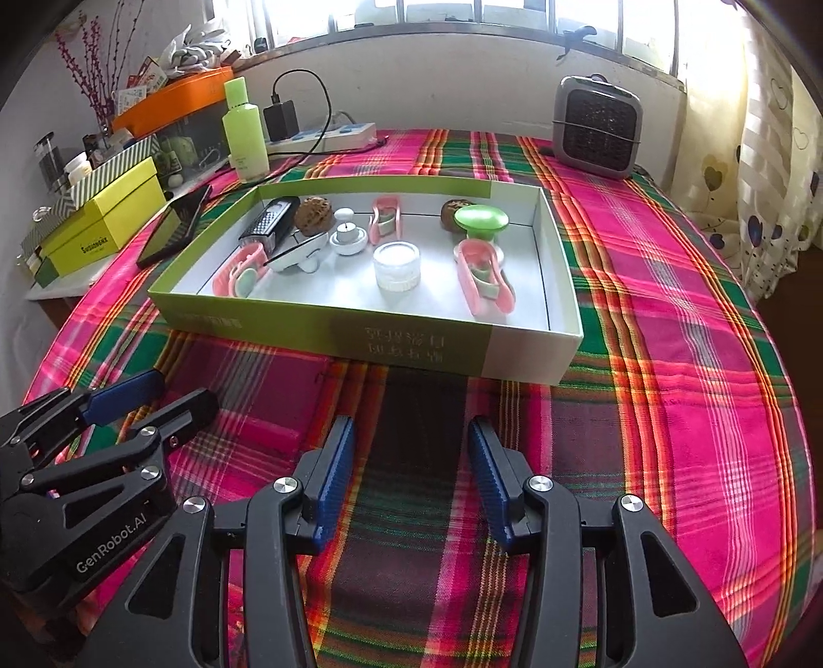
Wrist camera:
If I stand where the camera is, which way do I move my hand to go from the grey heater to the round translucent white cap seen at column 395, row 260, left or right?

left

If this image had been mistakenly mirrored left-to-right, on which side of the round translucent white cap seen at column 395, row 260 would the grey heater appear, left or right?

left

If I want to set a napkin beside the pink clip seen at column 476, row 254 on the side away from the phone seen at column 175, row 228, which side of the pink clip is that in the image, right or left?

right

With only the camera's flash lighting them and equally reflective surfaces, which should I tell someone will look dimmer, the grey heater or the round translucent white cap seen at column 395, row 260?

the grey heater

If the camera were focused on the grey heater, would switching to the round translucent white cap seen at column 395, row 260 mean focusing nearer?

yes

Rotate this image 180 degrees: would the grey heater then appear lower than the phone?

yes

